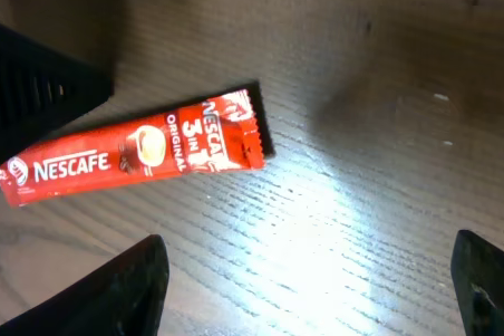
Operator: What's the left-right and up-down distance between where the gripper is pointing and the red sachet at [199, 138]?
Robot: left by 46 mm, up by 3 mm
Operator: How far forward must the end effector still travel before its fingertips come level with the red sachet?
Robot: 71 mm
